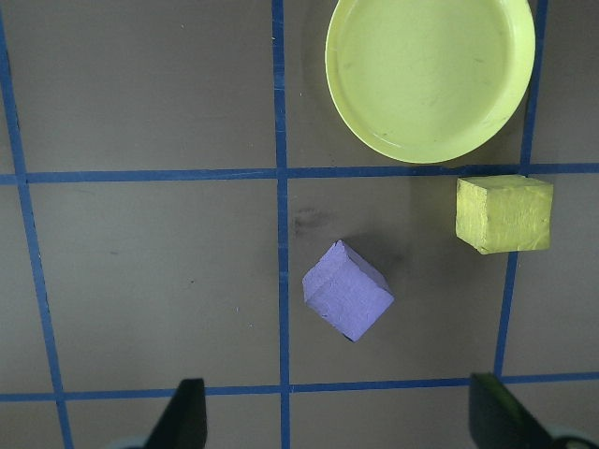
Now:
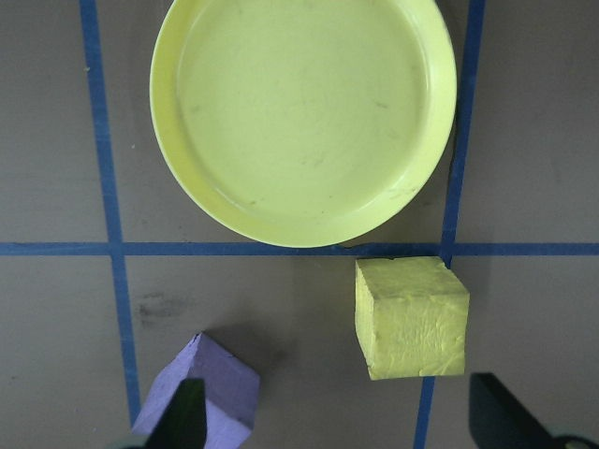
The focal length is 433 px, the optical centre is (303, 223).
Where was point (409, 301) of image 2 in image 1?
[511, 191]
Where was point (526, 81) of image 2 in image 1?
[579, 41]
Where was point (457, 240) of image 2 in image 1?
[531, 162]
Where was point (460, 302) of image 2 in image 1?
[547, 191]
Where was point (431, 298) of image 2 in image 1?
[527, 188]
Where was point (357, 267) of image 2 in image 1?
[461, 181]
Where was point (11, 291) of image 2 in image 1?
[200, 209]
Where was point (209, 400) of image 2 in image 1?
[364, 274]
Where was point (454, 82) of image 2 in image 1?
[532, 40]
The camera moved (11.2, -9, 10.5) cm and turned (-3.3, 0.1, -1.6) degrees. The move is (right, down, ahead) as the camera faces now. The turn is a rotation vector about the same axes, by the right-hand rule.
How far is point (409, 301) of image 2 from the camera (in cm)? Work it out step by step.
In image 1: (511, 191)
Lens distortion: small
Without the rotation = (511, 191) rotated by (3.3, -0.1, 1.6) degrees = (512, 172)
Shift in y = 172 − 301 = -129 px
Pixels from centre = 172 − 223 = -51 px
Depth = (focal length × move down − pixels from centre × move ahead) ÷ shift = (433 × (-9) − (-51) × 10.5) ÷ (-129) = (-3897 − (-535.5)) ÷ (-129) = -3361.5 ÷ (-129) = 26.1 cm
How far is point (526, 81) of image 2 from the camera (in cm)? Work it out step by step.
In image 1: (579, 41)
Lens distortion: small
Without the rotation = (579, 41) rotated by (3.3, -0.1, 1.6) degrees = (591, 19)
Shift in x = 591 − 526 = 65 px
Pixels from centre = 591 − 303 = 288 px
Depth = (focal length × move right − pixels from centre × move ahead) ÷ shift = (433 × 11.2 − 288 × 10.5) ÷ 65 = (4849.6 − 3024) ÷ 65 = 1825.6 ÷ 65 = 28.1 cm
